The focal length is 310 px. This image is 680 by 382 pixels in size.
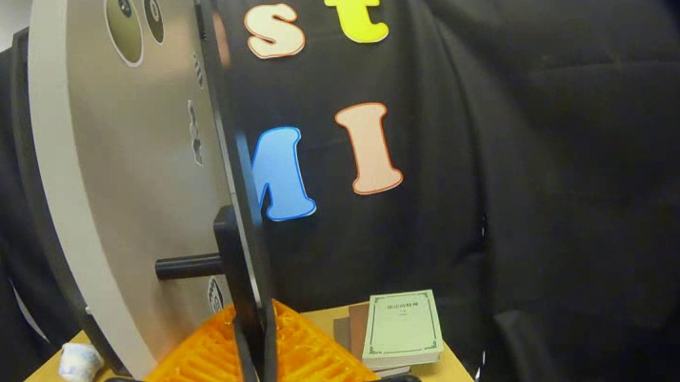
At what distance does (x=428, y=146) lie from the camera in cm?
98.4

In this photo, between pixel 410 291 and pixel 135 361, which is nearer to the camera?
pixel 135 361

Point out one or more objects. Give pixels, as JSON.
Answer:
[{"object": "handle", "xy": [192, 266]}, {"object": "door", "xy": [121, 159]}]

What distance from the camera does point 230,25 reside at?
791 millimetres

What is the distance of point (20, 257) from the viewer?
22.03 inches

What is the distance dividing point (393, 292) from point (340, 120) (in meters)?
0.71

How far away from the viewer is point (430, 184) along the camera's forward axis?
99.7 centimetres

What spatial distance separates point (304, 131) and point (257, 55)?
31.4cm

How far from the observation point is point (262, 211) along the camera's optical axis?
90.0cm

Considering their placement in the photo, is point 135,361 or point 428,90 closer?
point 135,361

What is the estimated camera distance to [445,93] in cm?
95.0

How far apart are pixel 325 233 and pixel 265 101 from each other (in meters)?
0.51

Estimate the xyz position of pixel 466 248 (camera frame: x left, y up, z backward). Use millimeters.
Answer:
(-456, -225, -993)

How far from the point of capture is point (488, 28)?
0.77 metres

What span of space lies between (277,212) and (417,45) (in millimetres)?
826

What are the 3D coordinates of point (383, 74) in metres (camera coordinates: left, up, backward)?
(-0.168, 0.440, -0.965)

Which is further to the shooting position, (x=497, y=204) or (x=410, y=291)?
(x=410, y=291)

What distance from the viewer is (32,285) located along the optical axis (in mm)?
590
